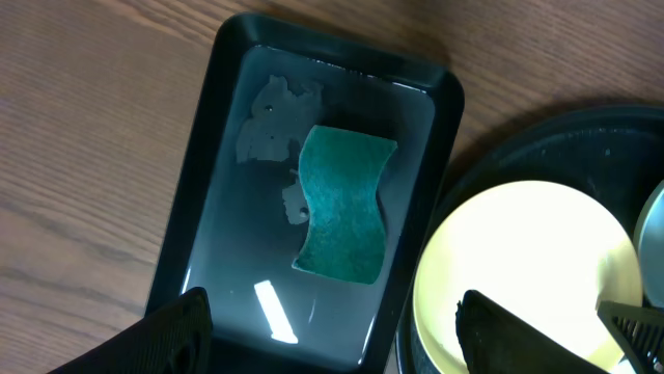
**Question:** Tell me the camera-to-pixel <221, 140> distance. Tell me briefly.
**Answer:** About 282 mm from the camera.

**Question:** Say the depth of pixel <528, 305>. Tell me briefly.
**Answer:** 288 mm.

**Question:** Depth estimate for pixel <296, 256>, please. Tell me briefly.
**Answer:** Depth: 286 mm.

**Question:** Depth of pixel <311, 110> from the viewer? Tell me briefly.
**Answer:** Approximately 281 mm.

